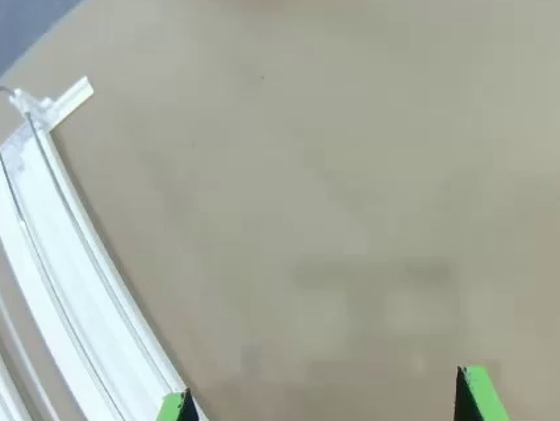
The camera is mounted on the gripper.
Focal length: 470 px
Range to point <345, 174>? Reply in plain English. Looks like 25.4 centimeters.
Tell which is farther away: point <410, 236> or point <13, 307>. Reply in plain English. Point <13, 307> sits farther back.
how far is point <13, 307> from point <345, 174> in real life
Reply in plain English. Close to 23.0 centimeters.
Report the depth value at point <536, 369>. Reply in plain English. Maybe 21.2 centimeters.
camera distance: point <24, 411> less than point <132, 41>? yes
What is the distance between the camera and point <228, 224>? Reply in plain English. About 26.2 centimeters.
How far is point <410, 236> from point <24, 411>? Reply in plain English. The distance is about 26.6 centimeters.
